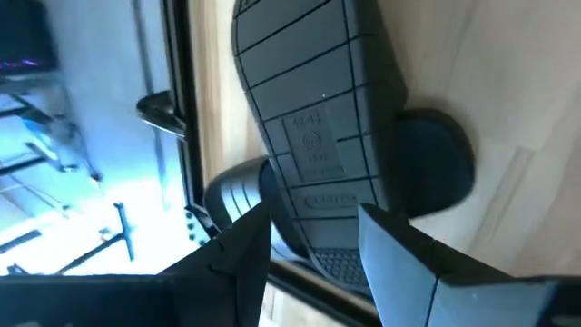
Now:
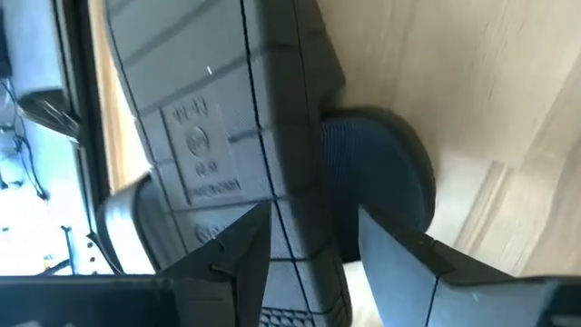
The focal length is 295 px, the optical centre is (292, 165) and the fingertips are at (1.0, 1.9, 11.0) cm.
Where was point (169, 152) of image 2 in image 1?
[287, 147]
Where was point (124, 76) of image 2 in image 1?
[251, 95]
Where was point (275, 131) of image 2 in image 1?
[372, 136]
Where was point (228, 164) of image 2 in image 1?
[335, 156]
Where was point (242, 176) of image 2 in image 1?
[346, 163]
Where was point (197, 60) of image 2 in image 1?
[313, 89]
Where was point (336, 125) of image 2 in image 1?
[404, 125]
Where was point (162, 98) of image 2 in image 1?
[284, 112]
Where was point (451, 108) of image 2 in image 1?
[488, 108]
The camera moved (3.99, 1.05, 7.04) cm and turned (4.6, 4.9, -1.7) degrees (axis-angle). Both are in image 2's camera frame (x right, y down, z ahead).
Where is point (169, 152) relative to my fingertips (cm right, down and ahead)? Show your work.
Same point in image 1: (287, 147)
Lens distortion: small
With the camera's turn undone = (287, 147) rotated by (-4.6, -4.9, 1.7) degrees = (262, 170)
Shift in x = 262 - 169 = 93 px
Pixels from centre = 262 - 292 = -30 px
Depth = (focal length · move right - pixels from centre · move ahead) / shift = (295 · 3.99 - (-30) · 7.04) / 93 = (1177.05 - (-211.2)) / 93 = 1388.25 / 93 = 14.9 cm
Right of the camera = (x - centre x) · depth / focal length = (169 - 292) · 14.9 / 295 = -6.2 cm
Down from the camera = (y - centre y) · depth / focal length = (152 - 165) · 14.9 / 295 = -0.7 cm
From the fingertips = (right, down, depth) - fingertips = (-6.2, -0.7, 14.9) - (1.0, 1.9, 11.0) = (-7.2, -2.6, 3.9) cm
Between the fingers? no
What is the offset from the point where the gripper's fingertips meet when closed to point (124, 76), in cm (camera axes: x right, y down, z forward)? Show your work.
Same point in image 1: (251, 95)
Lens distortion: small
With the camera's turn undone = (251, 95) rotated by (-4.6, -4.9, 1.7) degrees = (228, 117)
Shift in x = 228 - 124 = 104 px
Pixels from centre = 228 - 292 = -64 px
Depth = (focal length · move right - pixels from centre · move ahead) / shift = (295 · 3.99 - (-64) · 7.04) / 104 = (1177.05 - (-450.56)) / 104 = 1627.61 / 104 = 15.7 cm
Right of the camera = (x - centre x) · depth / focal length = (124 - 292) · 15.7 / 295 = -8.9 cm
Down from the camera = (y - centre y) · depth / focal length = (76 - 165) · 15.7 / 295 = -4.7 cm
From the fingertips = (right, down, depth) - fingertips = (-8.9, -4.7, 15.7) - (1.0, 1.9, 11.0) = (-9.9, -6.6, 4.7) cm
Between the fingers? no
